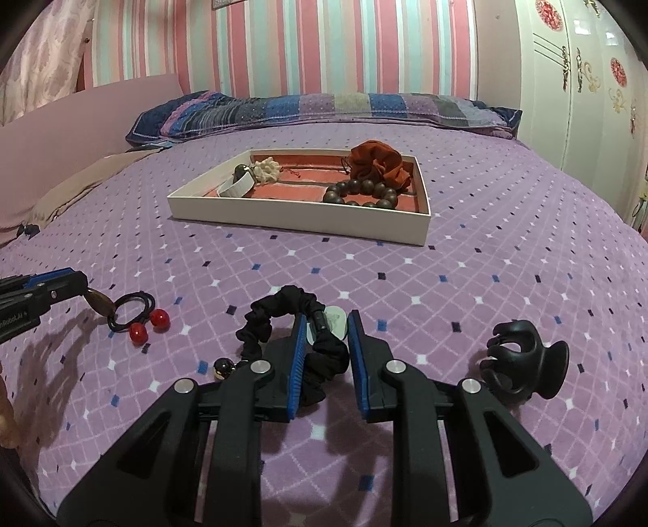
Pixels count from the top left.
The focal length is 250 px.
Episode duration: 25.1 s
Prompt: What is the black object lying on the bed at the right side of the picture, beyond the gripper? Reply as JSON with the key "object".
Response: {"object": "hair claw clip"}

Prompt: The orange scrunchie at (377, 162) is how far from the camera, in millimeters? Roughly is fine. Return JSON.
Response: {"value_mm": 320}

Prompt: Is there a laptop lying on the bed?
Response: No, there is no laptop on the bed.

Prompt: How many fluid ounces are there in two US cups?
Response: Two US cups equal 16 US fluid ounces.

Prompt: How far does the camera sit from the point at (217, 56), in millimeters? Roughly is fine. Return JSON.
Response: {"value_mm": 1306}

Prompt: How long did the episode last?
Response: 25.1 s

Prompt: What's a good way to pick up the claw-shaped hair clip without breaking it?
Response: Grip it gently, without prying the teeth

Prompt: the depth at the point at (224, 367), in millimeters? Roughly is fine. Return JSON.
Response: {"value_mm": 124}

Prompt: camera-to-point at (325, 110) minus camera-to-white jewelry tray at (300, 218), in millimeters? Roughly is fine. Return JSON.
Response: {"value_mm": 736}

